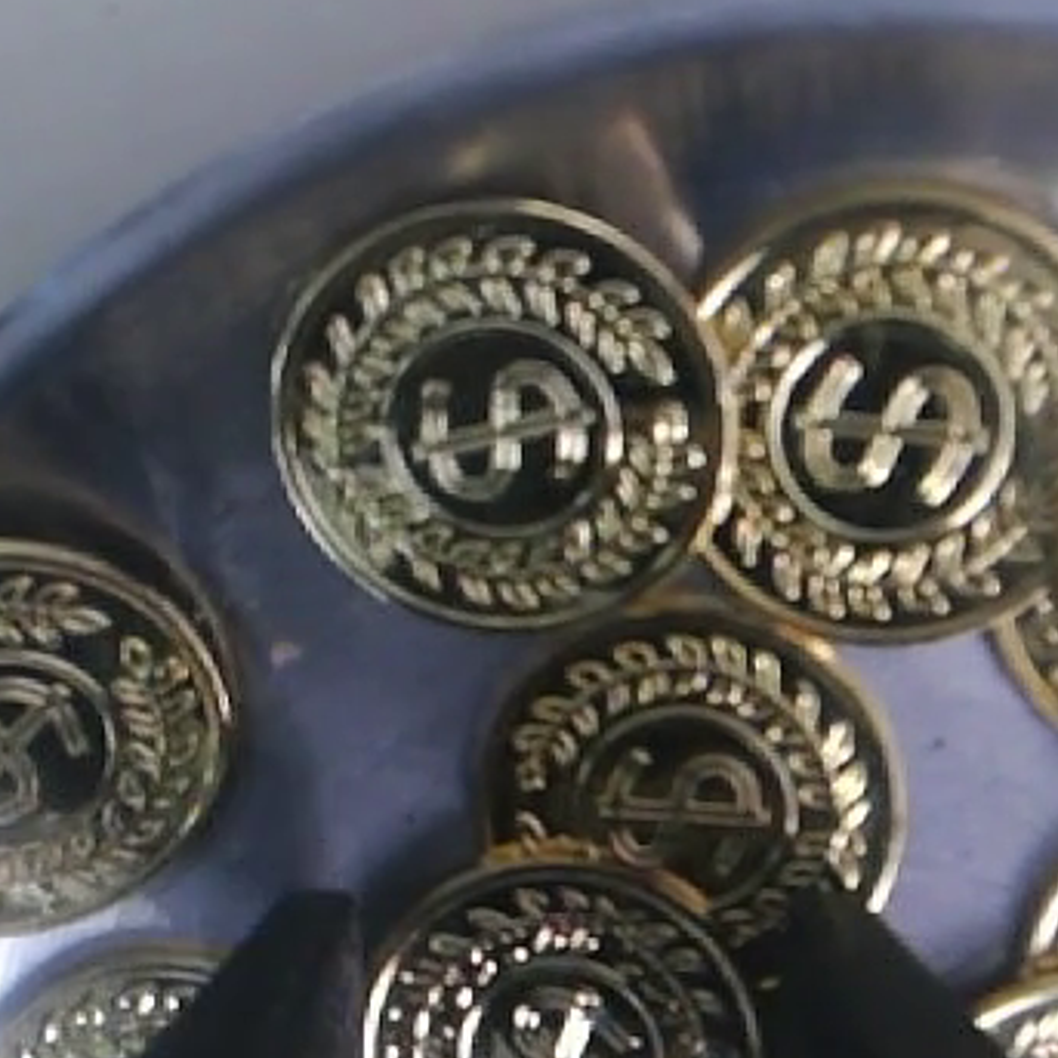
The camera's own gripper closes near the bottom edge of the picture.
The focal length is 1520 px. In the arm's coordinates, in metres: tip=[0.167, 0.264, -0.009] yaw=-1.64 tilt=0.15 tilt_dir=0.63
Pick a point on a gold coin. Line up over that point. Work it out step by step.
Gold coin: pixel (566, 1050)
Where the gripper would land: (578, 1007)
Error right in the image ≈ -0.001 m
Error up in the image ≈ 0.000 m
Image right, in the arm's axes = (cos(yaw), sin(yaw)) = (cos(-1.64), sin(-1.64)) = (-0.069, -0.998)
Image up, in the arm's axes = (-sin(yaw), cos(yaw)) = (0.998, -0.069)
Move = error right * image right + error up * image up = -0.001 * (-0.069, -0.998) + 0.000 * (0.998, -0.069) = (0.000, 0.001) m
Goal = tip + move = (0.167, 0.264) + (0.000, 0.001) = (0.167, 0.265) m
Length of the move = sqrt(0.000^2 + 0.001^2) = 0.001 m
Lined up to begin with (within 0.02 m)? 0.001 < 0.02, so yes
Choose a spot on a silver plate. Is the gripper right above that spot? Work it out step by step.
Silver plate: pixel (195, 368)
Where the gripper would land: (578, 1007)
Error right in the image ≈ -0.029 m
Error up in the image ≈ 0.049 m
Image right, in the arm's axes = (cos(yaw), sin(yaw)) = (cos(-1.64), sin(-1.64)) = (-0.069, -0.998)
Image up, in the arm's axes = (-sin(yaw), cos(yaw)) = (0.998, -0.069)
Move = error right * image right + error up * image up = -0.029 * (-0.069, -0.998) + 0.049 * (0.998, -0.069) = (0.051, 0.026) m
Goal = tip + move = (0.167, 0.264) + (0.051, 0.026) = (0.218, 0.290) m
Length of the move = sqrt(0.051^2 + 0.026^2) = 0.057 m
Lined up (within 0.02 m)? 0.057 >= 0.02, so no
